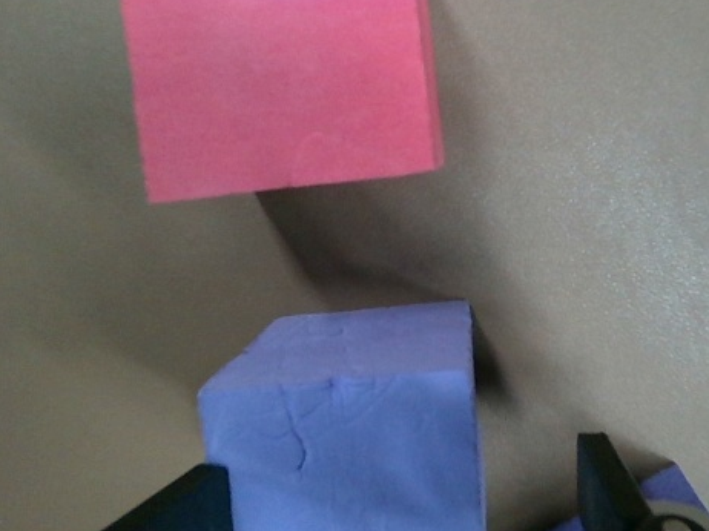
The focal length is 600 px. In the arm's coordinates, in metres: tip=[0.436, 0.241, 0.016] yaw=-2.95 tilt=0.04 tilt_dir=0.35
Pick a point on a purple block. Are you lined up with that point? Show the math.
Purple block: at (347, 455)
Where the gripper would land: (403, 442)
Error right in the image ≈ -0.008 m
Error up in the image ≈ 0.015 m, ignoring height (the point only appears below the landing spot because of the viewpoint)
Image right, in the arm's axes = (cos(yaw), sin(yaw)) = (cos(-2.95), sin(-2.95)) = (-0.982, -0.190)
Image up, in the arm's axes = (-sin(yaw), cos(yaw)) = (0.190, -0.982)
Move = error right · image right + error up · image up = -0.008 · (-0.982, -0.190) + 0.015 · (0.190, -0.982) = (0.011, -0.013) m
New position = tip + move = (0.436, 0.241) + (0.011, -0.013) = (0.447, 0.228) m
Length of the move = √(0.011² + (-0.013)²) = 0.017 m
Lined up (within 0.02 m)? 0.017 < 0.02, so yes
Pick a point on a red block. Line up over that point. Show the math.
Red block: at (270, 25)
Where the gripper would land: (403, 442)
Error right in the image ≈ -0.021 m
Error up in the image ≈ 0.104 m
Image right, in the arm's axes = (cos(yaw), sin(yaw)) = (cos(-2.95), sin(-2.95)) = (-0.982, -0.190)
Image up, in the arm's axes = (-sin(yaw), cos(yaw)) = (0.190, -0.982)
Move = error right · image right + error up · image up = -0.021 · (-0.982, -0.190) + 0.104 · (0.190, -0.982) = (0.040, -0.098) m
New position = tip + move = (0.436, 0.241) + (0.040, -0.098) = (0.476, 0.143) m
Length of the move = √(0.040² + (-0.098)²) = 0.106 m
Lined up already (within 0.02 m)? 0.106 ≥ 0.02, so no
